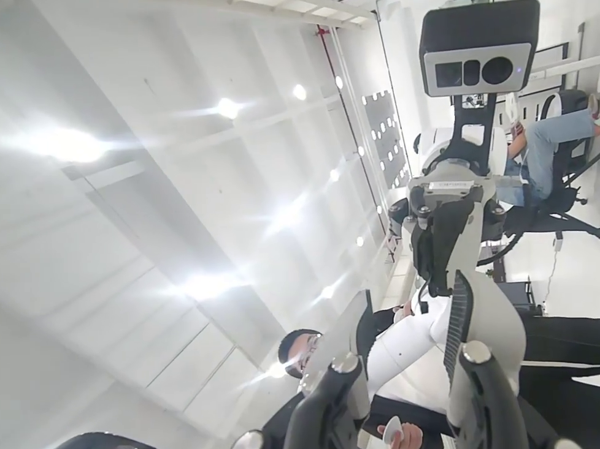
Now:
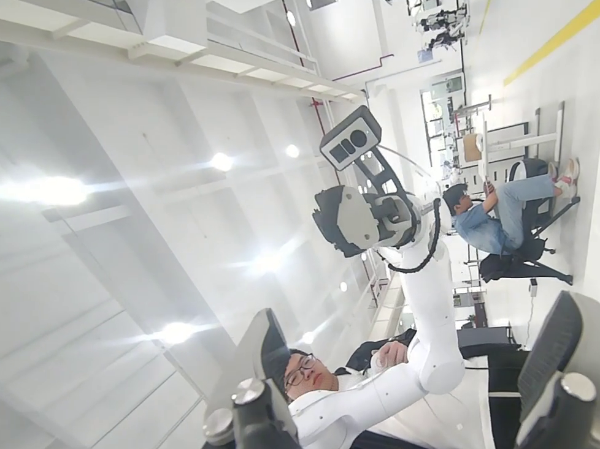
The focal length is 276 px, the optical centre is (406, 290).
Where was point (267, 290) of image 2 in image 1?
[285, 245]
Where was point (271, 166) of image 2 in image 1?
[279, 111]
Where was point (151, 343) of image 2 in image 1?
[184, 296]
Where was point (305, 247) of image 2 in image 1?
[320, 200]
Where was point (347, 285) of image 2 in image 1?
[363, 239]
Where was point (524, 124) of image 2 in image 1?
[564, 46]
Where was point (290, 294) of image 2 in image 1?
[308, 250]
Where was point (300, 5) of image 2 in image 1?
out of view
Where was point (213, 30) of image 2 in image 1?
out of view
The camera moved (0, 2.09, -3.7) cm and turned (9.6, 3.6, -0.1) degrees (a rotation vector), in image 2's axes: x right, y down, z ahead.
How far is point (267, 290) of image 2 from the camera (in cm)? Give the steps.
Match in image 1: (285, 245)
Lens distortion: small
With the camera's turn undone = (285, 245) rotated by (-9.6, -3.6, 0.1) degrees = (266, 291)
Parallax in x = 266 - 267 = -1 px, too small to triangulate
Depth ~ 503.3 cm
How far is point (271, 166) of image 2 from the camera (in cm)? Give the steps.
Match in image 1: (279, 111)
Lens distortion: small
With the camera's turn undone = (279, 111) rotated by (-9.6, -3.6, 0.1) degrees = (270, 166)
Parallax in x = 270 - 271 = -1 px, too small to triangulate
Depth ~ 535.3 cm
